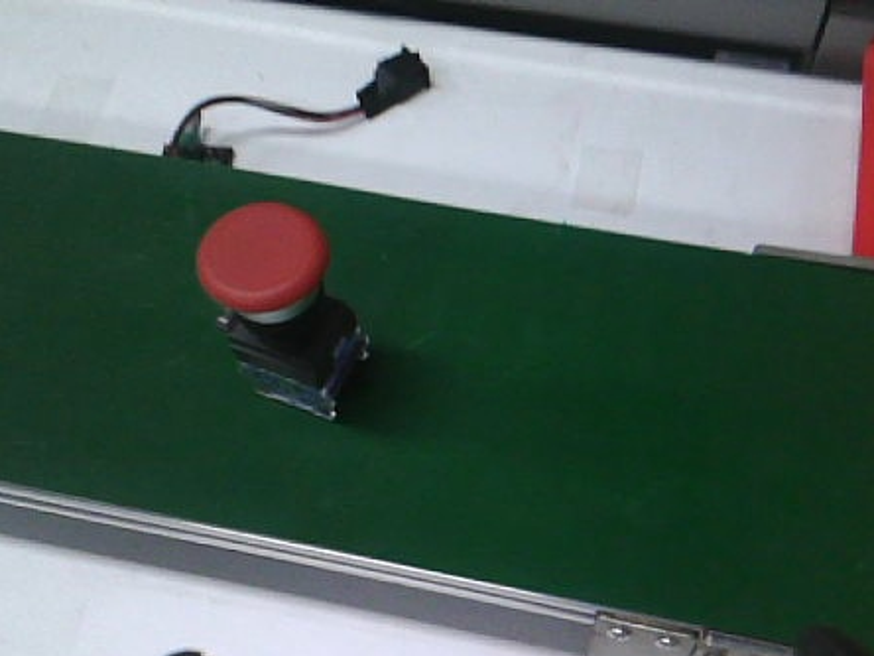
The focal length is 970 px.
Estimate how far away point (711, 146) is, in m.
0.47
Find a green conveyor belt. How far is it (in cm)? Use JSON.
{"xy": [672, 432], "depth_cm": 33.5}
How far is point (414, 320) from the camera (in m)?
0.36
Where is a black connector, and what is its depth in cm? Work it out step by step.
Position in the image: (402, 77)
Edges: (359, 103), (423, 63)
Size in the image = sqrt((423 - 359)^2 + (103 - 63)^2) = 75 px
Actual size: about 3.8 cm
Depth = focal length * actual size / size in the image = 970 * 3.8 / 75 = 49.1 cm
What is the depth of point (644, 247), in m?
0.37
